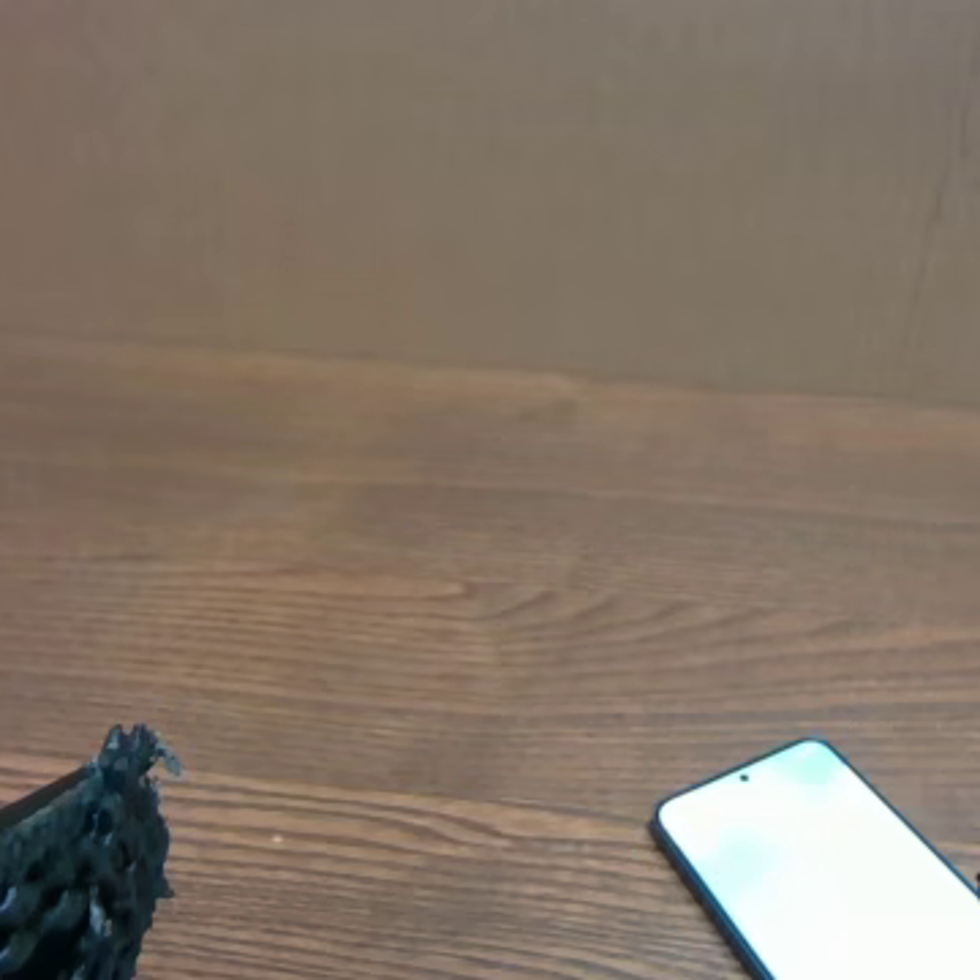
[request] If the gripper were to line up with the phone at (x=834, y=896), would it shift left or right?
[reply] Easy: right.
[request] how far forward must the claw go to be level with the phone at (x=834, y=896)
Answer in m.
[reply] About 0.115 meters, forward only.
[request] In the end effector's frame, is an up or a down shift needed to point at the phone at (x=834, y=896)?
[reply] It's down.
